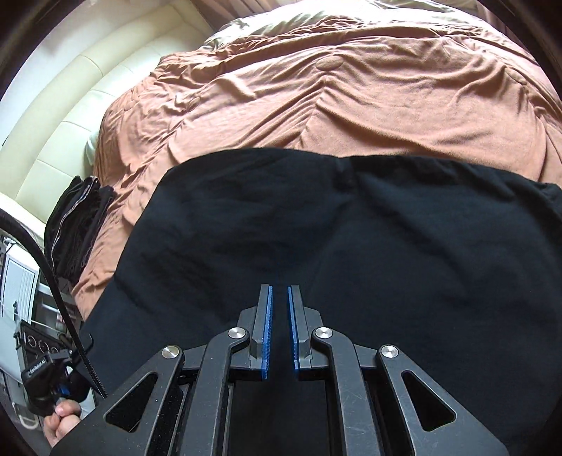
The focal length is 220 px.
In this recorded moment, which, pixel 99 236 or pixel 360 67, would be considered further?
pixel 99 236

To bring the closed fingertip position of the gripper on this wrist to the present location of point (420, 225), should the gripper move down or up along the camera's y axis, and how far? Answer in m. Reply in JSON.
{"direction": "up", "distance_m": 0.046}

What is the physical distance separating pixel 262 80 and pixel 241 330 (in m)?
0.437

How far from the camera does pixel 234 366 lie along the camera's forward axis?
0.068m

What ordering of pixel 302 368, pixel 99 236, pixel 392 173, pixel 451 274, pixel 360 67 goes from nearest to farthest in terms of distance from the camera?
pixel 302 368, pixel 451 274, pixel 392 173, pixel 360 67, pixel 99 236

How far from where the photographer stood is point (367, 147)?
0.196 meters

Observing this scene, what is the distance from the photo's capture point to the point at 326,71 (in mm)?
279

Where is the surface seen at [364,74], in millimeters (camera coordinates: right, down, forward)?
(127, -244, 242)

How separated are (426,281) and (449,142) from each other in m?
0.142

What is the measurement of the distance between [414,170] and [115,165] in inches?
31.19

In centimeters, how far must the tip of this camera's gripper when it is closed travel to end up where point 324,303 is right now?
3.5

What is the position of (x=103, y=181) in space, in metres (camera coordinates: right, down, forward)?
(-0.659, -0.215, 0.613)

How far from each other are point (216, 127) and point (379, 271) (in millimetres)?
352

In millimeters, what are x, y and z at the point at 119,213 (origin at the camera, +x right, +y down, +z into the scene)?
(-377, -59, 421)

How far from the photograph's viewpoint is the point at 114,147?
1.774 feet

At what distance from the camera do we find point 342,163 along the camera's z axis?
7.27 inches

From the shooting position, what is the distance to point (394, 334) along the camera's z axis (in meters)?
0.117

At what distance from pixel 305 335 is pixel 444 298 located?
107 mm

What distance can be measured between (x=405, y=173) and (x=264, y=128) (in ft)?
0.633

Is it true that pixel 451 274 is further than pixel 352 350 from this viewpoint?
Yes

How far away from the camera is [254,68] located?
1.242ft

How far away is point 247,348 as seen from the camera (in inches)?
3.07

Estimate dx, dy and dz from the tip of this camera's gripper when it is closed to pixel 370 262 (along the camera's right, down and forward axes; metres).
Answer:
(0.064, -0.020, 0.018)

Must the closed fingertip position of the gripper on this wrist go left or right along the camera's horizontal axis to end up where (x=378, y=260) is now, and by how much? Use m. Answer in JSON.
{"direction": "right", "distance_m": 0.070}

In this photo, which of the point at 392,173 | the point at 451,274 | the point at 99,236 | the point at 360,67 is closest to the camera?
the point at 451,274

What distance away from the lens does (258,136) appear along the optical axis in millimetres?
269

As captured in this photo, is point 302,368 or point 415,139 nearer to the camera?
point 302,368
